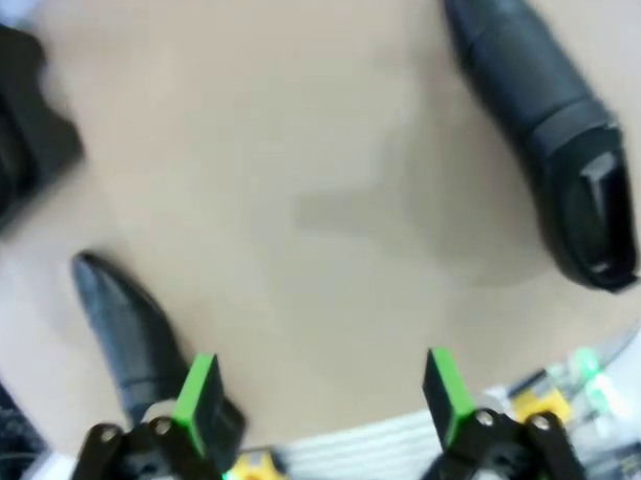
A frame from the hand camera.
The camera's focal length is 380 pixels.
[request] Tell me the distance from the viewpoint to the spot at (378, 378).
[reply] roughly 14.3 in
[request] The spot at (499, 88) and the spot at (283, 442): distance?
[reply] roughly 16.8 in
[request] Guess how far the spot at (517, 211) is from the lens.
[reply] roughly 11.6 in
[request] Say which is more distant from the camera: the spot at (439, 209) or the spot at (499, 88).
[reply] the spot at (439, 209)
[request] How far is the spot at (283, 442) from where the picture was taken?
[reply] roughly 16.2 in
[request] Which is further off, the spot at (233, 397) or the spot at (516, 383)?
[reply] the spot at (516, 383)
